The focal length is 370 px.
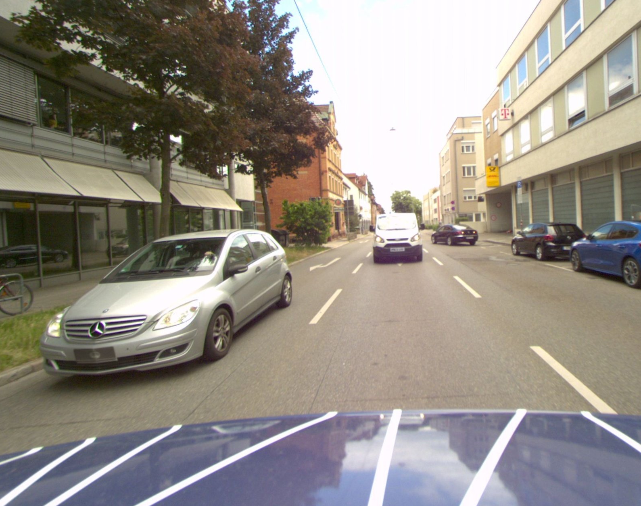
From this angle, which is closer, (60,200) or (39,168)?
(39,168)

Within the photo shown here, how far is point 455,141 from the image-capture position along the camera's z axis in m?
39.3

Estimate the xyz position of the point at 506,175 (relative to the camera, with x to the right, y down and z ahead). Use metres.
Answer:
(14.05, -5.79, 25.08)

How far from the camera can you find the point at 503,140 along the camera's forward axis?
25.9 metres

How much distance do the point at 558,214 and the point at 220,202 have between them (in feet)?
64.2

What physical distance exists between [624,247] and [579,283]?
5.45ft

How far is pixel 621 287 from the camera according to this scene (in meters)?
7.30

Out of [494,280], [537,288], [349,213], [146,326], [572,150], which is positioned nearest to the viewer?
[146,326]

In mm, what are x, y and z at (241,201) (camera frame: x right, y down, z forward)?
(-5481, -3922, 29217)

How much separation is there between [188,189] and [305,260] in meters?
6.95

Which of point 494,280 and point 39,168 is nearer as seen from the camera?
point 494,280

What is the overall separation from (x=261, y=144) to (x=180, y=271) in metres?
10.8

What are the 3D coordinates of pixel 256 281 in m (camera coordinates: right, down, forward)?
(-0.92, 0.45, 6.25)

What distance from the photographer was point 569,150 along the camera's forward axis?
1526 cm

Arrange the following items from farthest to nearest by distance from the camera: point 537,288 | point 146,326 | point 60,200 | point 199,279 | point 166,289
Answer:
1. point 60,200
2. point 537,288
3. point 199,279
4. point 166,289
5. point 146,326

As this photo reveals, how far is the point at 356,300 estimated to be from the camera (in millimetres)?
8151

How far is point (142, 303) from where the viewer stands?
189 inches

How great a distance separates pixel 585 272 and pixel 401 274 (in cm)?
530

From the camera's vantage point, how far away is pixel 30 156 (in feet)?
41.1

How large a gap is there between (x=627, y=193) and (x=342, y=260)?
12.8 metres

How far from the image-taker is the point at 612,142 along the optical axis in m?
11.8

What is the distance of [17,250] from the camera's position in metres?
20.1

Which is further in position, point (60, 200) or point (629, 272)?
point (60, 200)
